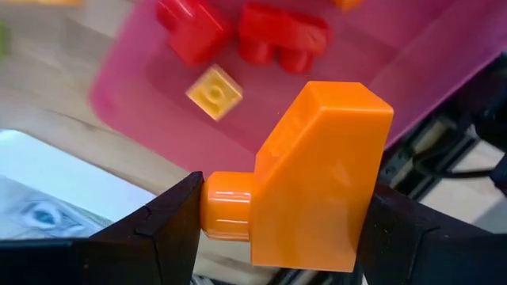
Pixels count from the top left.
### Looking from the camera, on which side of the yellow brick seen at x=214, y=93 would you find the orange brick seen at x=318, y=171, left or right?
Right.

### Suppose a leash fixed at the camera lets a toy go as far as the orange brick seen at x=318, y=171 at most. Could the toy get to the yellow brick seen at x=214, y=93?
No.

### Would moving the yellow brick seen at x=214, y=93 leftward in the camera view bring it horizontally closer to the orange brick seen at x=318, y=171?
No.

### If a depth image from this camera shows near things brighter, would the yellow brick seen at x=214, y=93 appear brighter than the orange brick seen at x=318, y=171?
No.

